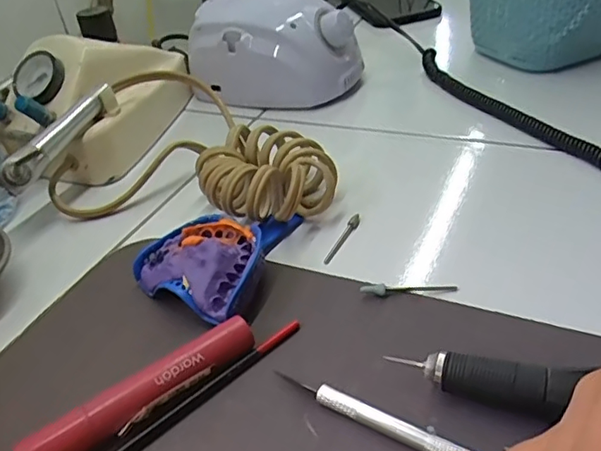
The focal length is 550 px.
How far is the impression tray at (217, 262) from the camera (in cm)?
31.4
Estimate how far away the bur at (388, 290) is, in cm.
28.3
